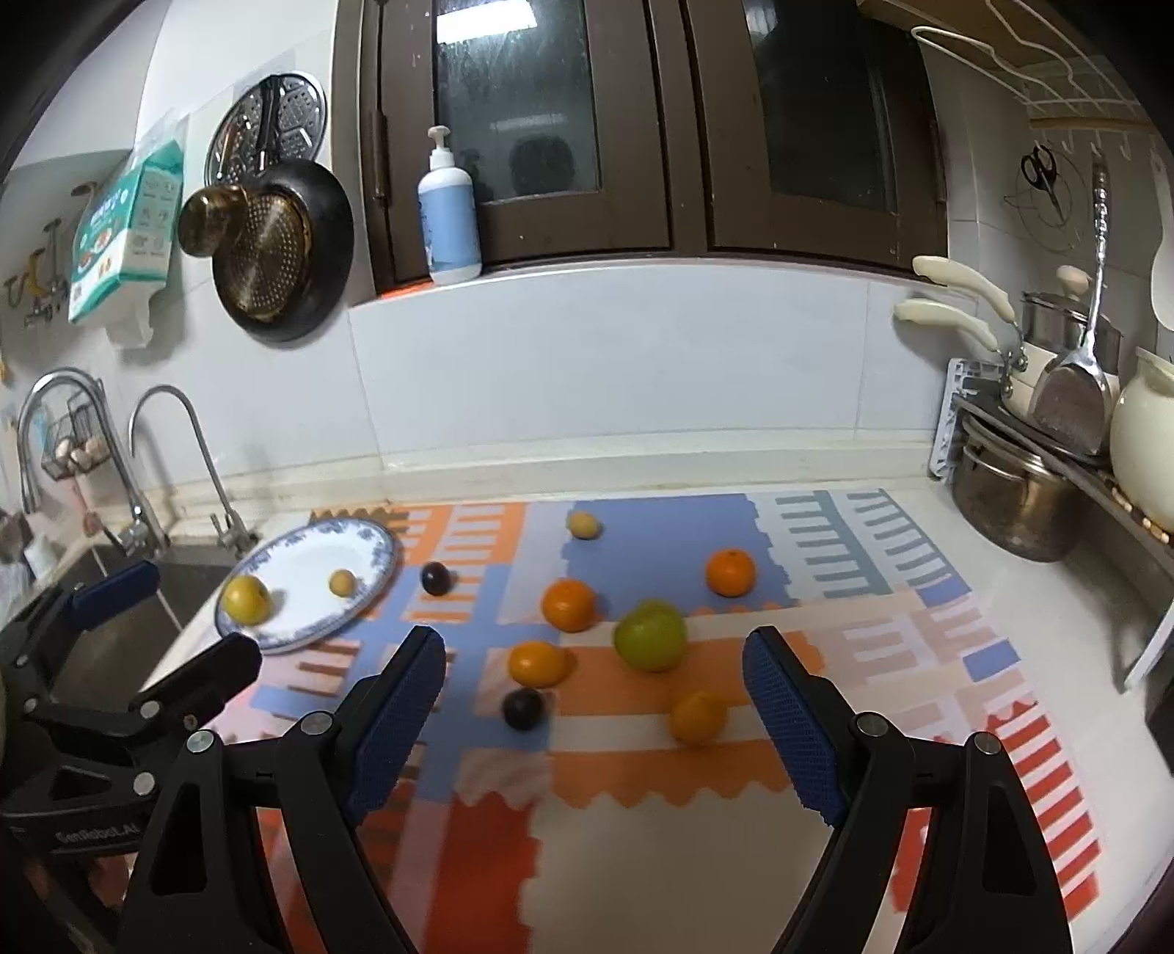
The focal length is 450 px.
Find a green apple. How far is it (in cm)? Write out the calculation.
Pixel: (650, 637)
Opposite edges: (626, 662), (680, 614)
Apparent span = √((680 - 626)² + (662 - 614)²) = 72 px
Actual span ≈ 4.6 cm
Distance = focal length · actual span / apparent span = 450 · 4.6 / 72 = 28.8 cm
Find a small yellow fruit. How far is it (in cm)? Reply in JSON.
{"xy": [246, 601], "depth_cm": 32.1}
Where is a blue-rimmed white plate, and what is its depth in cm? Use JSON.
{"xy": [295, 564], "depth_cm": 42.3}
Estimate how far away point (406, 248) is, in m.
0.453
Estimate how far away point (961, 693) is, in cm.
22.3
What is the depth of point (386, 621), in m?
0.349
